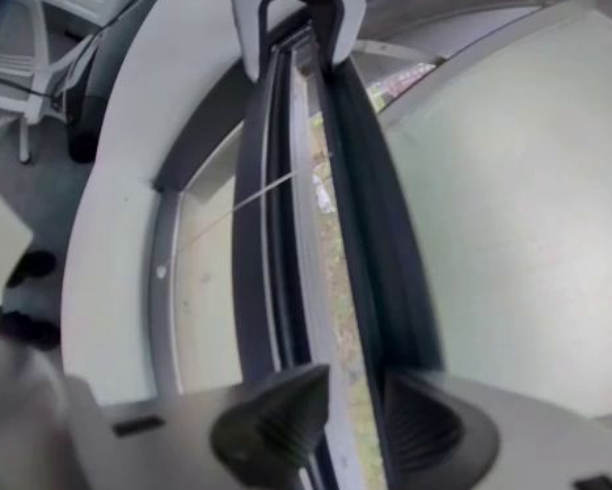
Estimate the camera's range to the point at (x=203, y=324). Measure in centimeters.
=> 60.7 cm.
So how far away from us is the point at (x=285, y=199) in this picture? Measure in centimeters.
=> 20.2 cm.
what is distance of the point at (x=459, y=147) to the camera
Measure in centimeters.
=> 32.2 cm.
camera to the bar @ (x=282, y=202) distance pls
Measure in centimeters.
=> 20.3 cm.
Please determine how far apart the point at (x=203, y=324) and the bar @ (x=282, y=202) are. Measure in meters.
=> 0.592 m.
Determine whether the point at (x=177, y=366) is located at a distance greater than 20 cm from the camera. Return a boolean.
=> True
